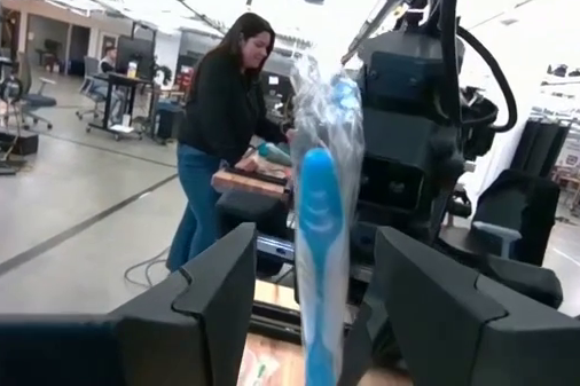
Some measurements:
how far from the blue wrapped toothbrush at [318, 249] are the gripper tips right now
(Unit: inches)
0.6 inches
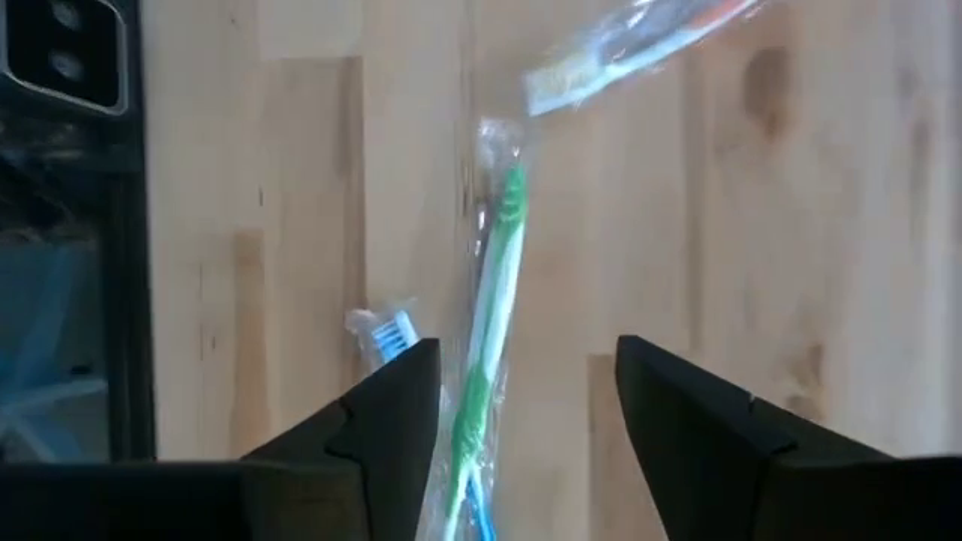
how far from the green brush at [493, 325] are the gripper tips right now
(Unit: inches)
3.1 inches
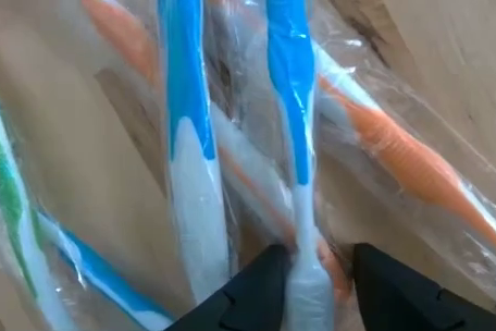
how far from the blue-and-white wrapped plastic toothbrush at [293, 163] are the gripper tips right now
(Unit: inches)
1.3 inches
